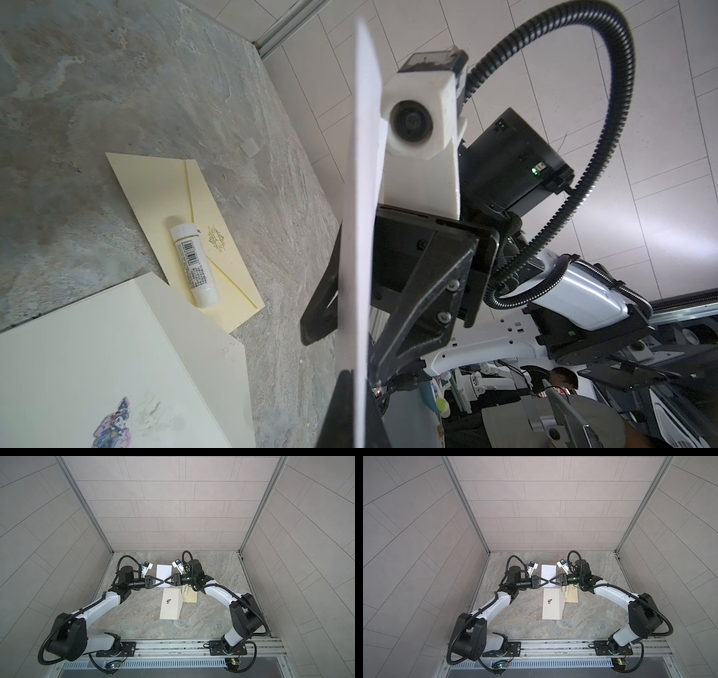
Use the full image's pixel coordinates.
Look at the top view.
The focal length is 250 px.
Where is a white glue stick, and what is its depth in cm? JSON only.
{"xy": [192, 266], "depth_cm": 28.4}
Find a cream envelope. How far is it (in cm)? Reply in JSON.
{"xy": [155, 182], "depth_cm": 29.7}
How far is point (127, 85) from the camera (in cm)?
31.1
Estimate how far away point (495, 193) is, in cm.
19.0
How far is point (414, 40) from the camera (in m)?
0.62
